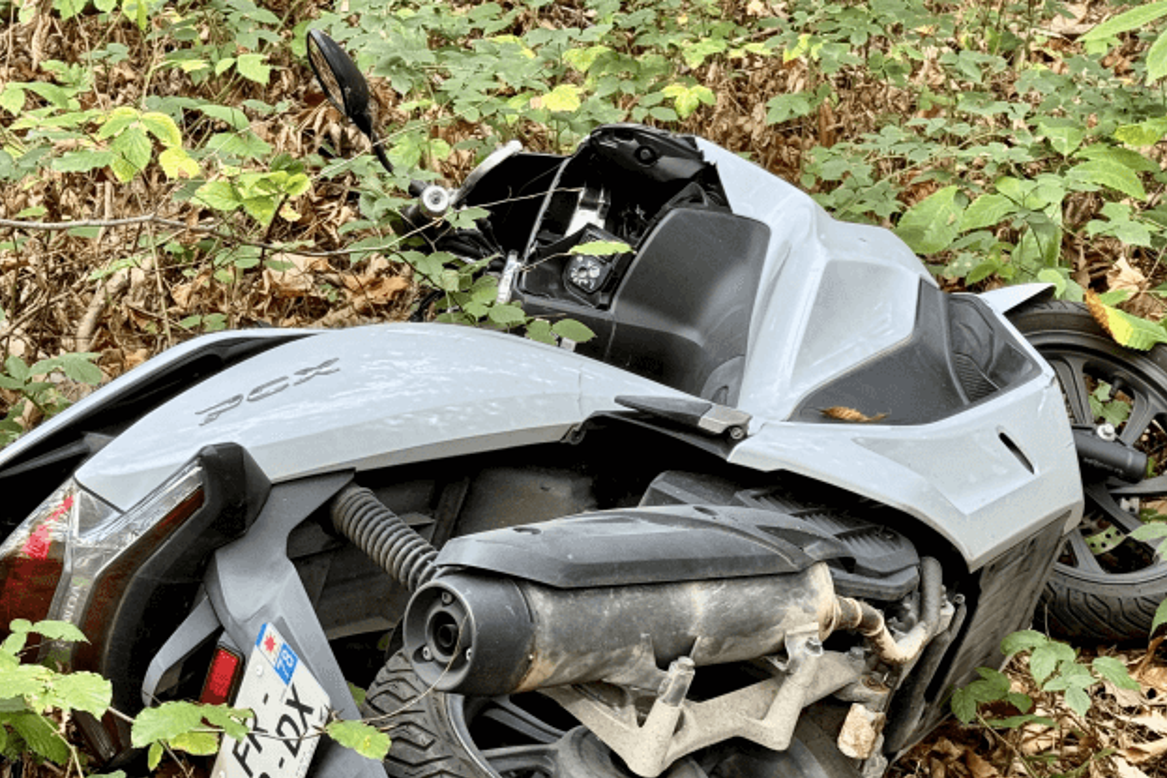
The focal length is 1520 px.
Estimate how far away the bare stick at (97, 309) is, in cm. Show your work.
Endpoints: (127, 268), (75, 351)
Actual size ≈ 33.4 cm
Size in pixels = √((127 − 75)² + (351 − 268)²) = 98 px
Depth = focal length × actual size ÷ size in pixels = 1520 × 33.4 ÷ 98 = 518.0 cm
